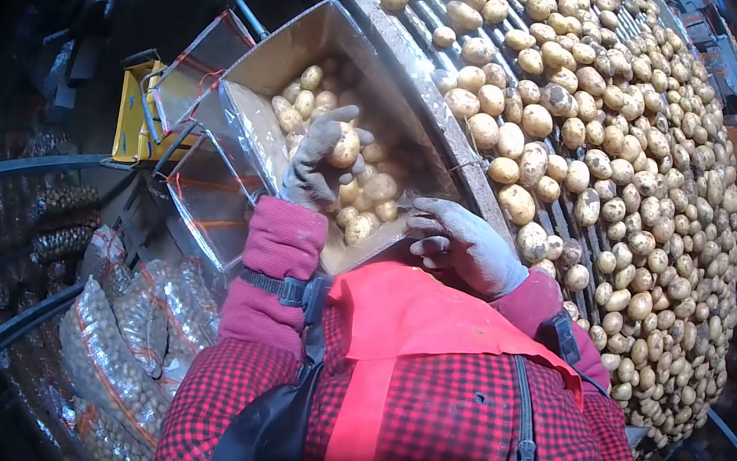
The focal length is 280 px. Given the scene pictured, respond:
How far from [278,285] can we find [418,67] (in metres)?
0.336

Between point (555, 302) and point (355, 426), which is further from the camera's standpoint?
point (555, 302)

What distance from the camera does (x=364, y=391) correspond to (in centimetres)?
14.3

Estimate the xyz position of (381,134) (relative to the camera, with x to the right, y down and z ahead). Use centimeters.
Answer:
(2.4, -18.4, 50.3)

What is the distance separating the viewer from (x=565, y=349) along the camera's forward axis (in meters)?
0.226

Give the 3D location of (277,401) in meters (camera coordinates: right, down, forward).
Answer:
(-0.071, 0.129, 0.171)

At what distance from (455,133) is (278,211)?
0.237 m

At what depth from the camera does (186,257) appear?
108.3cm

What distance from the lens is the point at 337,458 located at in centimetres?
10.3

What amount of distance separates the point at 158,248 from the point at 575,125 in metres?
1.739

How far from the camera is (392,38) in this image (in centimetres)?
31.4

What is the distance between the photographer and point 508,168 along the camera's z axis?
32.8 centimetres

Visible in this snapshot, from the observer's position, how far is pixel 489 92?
32.5 cm

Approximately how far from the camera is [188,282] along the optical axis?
1.006 meters

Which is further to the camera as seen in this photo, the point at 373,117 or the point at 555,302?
the point at 373,117

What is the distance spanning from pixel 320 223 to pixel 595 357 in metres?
0.412

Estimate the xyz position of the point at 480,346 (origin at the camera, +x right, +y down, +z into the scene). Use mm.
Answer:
(79, 82, 171)

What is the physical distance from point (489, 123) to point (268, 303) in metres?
0.365

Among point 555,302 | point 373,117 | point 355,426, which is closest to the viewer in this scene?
point 355,426

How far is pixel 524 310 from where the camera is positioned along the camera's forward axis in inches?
10.64

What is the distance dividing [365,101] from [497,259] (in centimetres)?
40.1

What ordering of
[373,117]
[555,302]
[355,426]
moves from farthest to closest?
[373,117] > [555,302] > [355,426]

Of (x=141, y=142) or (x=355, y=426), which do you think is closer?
(x=355, y=426)
